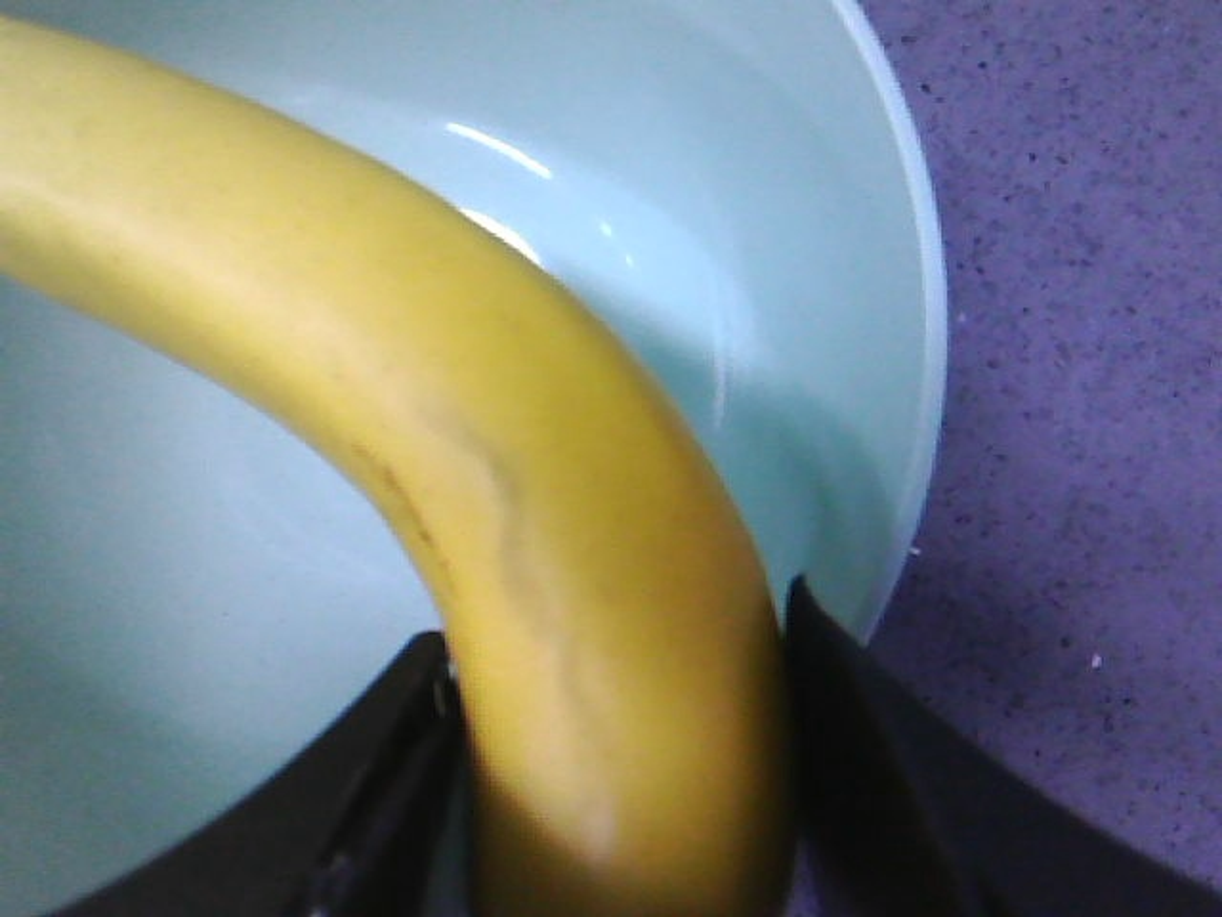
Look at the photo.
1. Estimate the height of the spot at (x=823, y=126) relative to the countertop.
87 millimetres
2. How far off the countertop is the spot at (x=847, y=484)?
84 millimetres
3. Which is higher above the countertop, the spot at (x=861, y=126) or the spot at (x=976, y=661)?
The spot at (x=861, y=126)
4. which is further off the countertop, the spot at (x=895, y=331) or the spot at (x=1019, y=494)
The spot at (x=895, y=331)
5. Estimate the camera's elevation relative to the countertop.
238 millimetres
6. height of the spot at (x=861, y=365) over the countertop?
86 millimetres
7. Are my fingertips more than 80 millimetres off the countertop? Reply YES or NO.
YES
